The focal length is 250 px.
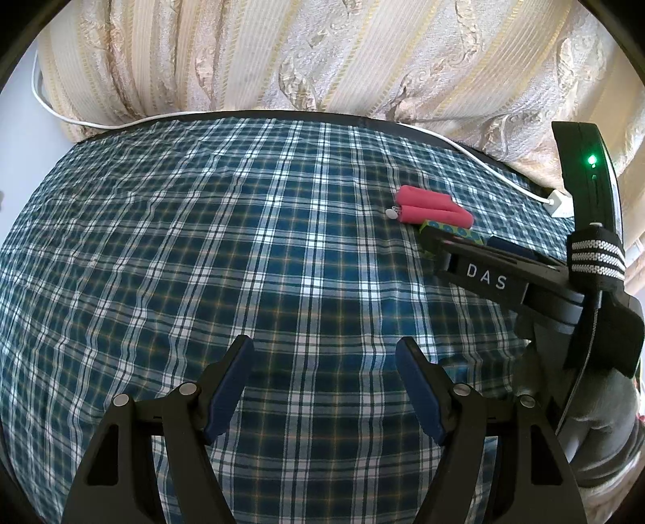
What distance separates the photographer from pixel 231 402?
79mm

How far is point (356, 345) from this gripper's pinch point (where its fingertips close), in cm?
2.4

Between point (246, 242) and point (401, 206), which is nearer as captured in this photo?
point (246, 242)

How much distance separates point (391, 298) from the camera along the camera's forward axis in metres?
0.16

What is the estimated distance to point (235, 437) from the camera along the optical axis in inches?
4.09

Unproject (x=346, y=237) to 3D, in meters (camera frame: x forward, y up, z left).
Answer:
(0.188, 0.027, -0.017)

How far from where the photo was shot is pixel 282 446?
0.345ft

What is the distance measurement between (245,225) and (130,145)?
0.26 m

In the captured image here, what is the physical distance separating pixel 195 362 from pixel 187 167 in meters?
0.20

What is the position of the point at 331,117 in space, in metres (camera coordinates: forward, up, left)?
(0.312, 0.228, -0.012)

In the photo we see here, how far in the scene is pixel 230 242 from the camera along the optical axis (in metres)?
0.17

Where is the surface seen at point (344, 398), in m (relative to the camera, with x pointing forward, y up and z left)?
(0.123, -0.068, -0.011)

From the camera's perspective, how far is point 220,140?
25.3cm

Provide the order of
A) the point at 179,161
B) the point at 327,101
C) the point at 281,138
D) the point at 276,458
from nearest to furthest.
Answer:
1. the point at 276,458
2. the point at 179,161
3. the point at 281,138
4. the point at 327,101

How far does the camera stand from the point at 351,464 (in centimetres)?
10.3

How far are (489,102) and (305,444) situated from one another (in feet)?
1.41

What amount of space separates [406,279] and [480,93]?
0.31 meters

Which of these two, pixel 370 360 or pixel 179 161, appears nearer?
pixel 370 360

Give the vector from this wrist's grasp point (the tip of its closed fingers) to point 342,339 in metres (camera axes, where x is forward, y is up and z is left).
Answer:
(0.012, -0.005, -0.011)

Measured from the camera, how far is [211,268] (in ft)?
0.52

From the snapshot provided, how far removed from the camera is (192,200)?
0.628ft

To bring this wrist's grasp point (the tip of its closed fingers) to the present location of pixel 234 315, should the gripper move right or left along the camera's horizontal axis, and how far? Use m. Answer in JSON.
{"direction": "left", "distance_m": 0.053}

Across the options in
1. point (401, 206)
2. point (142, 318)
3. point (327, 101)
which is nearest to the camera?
point (142, 318)

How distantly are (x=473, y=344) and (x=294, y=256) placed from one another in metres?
0.14

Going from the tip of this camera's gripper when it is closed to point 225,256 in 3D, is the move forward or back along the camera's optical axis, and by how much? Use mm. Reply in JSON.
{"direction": "forward", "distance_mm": 34}

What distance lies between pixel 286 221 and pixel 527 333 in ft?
0.61

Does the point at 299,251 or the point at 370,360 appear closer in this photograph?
the point at 370,360
